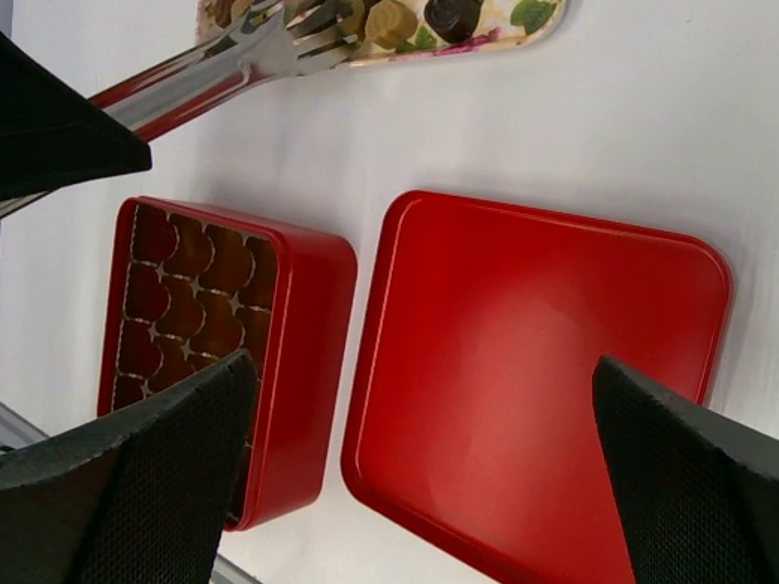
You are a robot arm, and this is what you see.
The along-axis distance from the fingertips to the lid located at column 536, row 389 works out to 7 centimeters.
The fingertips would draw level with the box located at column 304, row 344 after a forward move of 11 centimeters.
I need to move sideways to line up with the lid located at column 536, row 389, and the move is 5 centimeters to the right.
